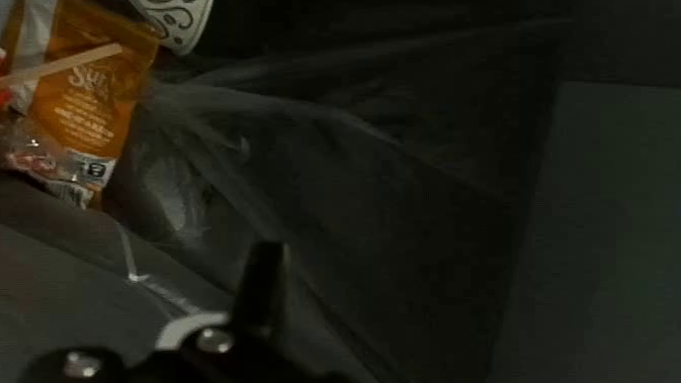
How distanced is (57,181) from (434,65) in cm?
24.0

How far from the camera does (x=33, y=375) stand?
0.106 m

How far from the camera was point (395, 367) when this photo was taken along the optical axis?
494 millimetres

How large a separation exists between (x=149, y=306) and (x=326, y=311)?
0.130m

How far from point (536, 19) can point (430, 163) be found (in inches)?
5.16

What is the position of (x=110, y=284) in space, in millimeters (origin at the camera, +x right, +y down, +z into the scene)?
(-113, 46, 365)

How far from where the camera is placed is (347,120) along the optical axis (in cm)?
44.1

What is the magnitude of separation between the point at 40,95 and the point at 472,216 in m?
0.276

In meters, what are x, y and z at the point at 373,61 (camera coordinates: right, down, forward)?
(0.021, -0.083, 0.471)

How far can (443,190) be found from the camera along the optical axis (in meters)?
0.479

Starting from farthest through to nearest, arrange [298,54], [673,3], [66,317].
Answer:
1. [673,3]
2. [298,54]
3. [66,317]

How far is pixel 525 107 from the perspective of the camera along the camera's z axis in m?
0.510

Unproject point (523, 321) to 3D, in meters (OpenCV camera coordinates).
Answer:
(0.176, 0.125, 0.710)

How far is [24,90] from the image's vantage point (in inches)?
15.24

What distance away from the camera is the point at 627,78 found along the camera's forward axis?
2.274 feet

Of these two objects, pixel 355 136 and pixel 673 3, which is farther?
pixel 673 3

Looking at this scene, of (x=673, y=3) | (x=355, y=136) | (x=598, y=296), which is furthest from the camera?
(x=598, y=296)

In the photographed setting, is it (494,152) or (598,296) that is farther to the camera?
(598,296)

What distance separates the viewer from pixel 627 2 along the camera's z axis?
1.868ft

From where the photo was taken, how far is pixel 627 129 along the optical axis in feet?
2.306

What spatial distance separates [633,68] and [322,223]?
1.239 ft

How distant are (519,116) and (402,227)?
4.64 inches
